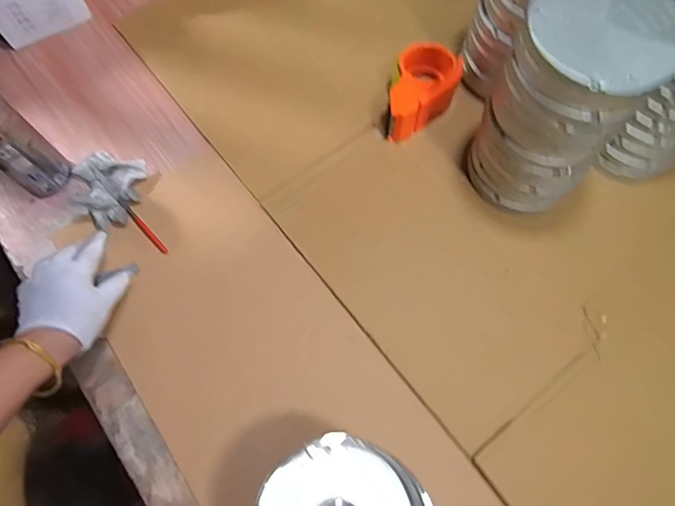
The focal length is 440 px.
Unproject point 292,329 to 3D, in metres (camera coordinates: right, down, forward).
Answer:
(-0.055, 0.094, 0.544)

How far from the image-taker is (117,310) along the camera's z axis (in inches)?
20.97

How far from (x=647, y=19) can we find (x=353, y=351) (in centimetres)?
43.3

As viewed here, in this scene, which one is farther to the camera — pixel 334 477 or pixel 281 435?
pixel 281 435

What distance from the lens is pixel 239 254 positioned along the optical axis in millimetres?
569

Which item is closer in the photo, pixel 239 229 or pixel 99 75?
pixel 239 229

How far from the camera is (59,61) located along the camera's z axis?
2.152 feet

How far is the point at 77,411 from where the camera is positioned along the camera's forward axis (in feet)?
2.59

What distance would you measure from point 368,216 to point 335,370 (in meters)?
0.20

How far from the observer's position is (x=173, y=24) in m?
0.68

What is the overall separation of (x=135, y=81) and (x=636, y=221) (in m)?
0.72

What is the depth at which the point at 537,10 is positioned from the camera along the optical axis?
15.90 inches

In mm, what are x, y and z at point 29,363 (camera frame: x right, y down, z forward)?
(-275, 98, 399)

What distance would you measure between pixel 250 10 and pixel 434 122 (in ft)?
1.12

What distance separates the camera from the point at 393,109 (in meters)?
0.57

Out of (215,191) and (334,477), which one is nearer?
(334,477)

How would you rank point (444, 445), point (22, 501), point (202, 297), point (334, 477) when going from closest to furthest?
1. point (334, 477)
2. point (444, 445)
3. point (202, 297)
4. point (22, 501)

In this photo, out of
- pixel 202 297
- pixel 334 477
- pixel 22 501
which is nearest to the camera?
pixel 334 477

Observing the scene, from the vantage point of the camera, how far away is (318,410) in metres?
0.51

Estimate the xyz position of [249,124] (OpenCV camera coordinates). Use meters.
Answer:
(-0.124, -0.180, 0.625)

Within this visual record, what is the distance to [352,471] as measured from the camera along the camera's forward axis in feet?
1.31

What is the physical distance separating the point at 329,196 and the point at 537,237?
0.902 feet

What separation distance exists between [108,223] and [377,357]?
37.0 cm
